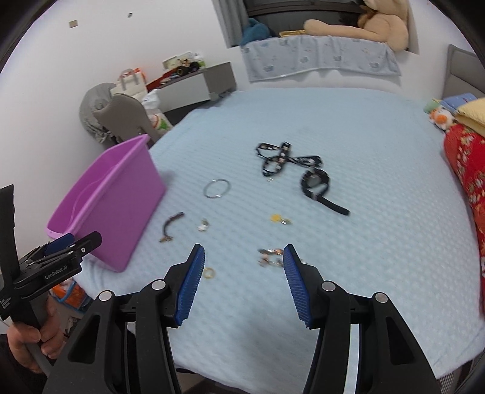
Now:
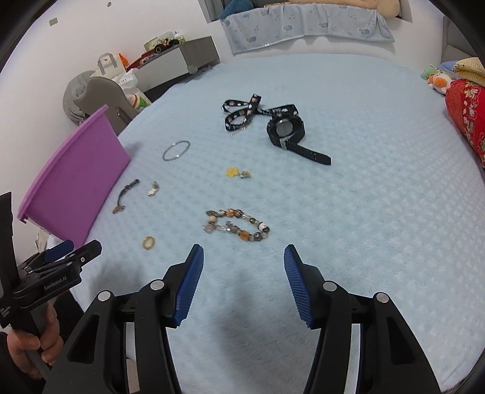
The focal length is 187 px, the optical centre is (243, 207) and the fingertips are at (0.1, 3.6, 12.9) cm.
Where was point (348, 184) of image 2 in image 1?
[360, 230]
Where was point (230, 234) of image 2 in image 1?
[280, 268]
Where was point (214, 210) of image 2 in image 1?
[266, 249]
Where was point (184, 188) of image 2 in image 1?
[235, 228]
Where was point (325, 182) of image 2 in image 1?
[344, 229]
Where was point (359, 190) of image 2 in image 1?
[368, 235]
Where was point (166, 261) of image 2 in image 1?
[228, 288]
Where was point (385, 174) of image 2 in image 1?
[387, 221]
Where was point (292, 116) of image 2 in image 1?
[319, 171]
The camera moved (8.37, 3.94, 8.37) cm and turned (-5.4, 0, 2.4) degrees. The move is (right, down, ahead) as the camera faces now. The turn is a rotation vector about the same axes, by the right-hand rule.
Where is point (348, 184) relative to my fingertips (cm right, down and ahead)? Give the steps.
Same point in image 1: (360, 230)
Lens distortion: too large to triangulate
Depth ≈ 22.6 cm
Right of the camera ≈ 14.3 cm
Down from the camera ≈ -3.1 cm
Offset = (right, down, depth) - fingertips = (14.3, -3.1, 22.6) - (0.1, 3.6, 12.9) = (14.2, -6.7, 9.7) cm
Between the fingers? no
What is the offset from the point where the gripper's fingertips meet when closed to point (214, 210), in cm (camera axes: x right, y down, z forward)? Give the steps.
Same point in image 1: (266, 249)
Lens distortion: small
Without the rotation = (266, 249) rotated by (5.4, 0, -2.4) degrees = (267, 230)
Parallax in x = 267 - 214 = 53 px
Pixels from centre = 267 - 243 = 24 px
Depth = (focal length · move right - pixels from centre · move ahead) / parallax = (187 · 8.37 - 24 · 8.37) / 53 = (1565.19 - 200.88) / 53 = 1364.31 / 53 = 25.7 cm
Right of the camera = (x - centre x) · depth / focal length = (214 - 243) · 25.7 / 187 = -4.0 cm
Down from the camera = (y - centre y) · depth / focal length = (210 - 207) · 25.7 / 187 = 0.4 cm
Offset = (right, down, depth) - fingertips = (-4.0, 0.4, 25.7) - (0.1, 3.6, 12.9) = (-4.1, -3.2, 12.8) cm
Between the fingers? no
